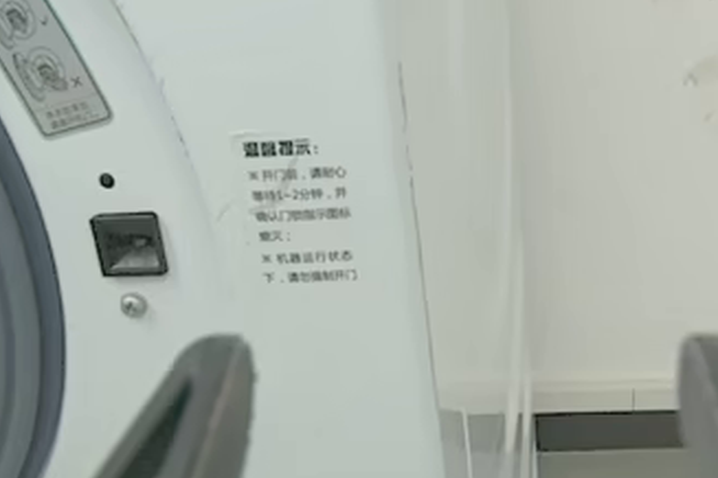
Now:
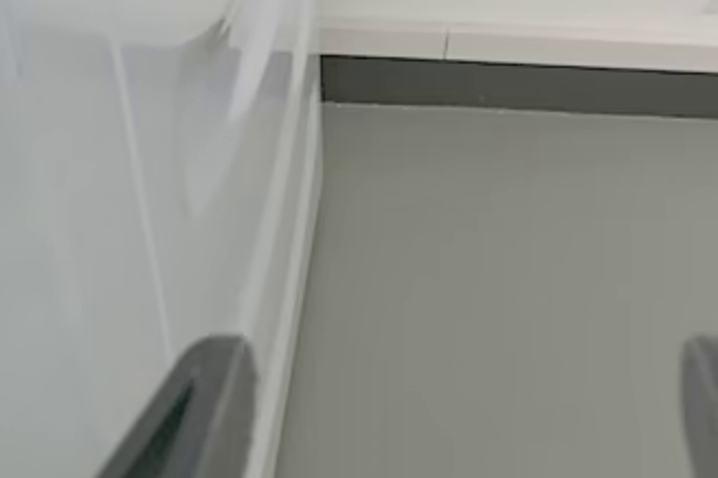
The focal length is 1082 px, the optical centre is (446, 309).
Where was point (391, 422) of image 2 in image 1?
out of view
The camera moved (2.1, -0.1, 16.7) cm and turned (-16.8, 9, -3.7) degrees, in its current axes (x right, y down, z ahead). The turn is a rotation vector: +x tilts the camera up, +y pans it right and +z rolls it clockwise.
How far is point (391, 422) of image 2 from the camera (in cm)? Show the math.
Same point in image 1: out of view, so can't triangulate
Depth by eye ~ 65.1 cm
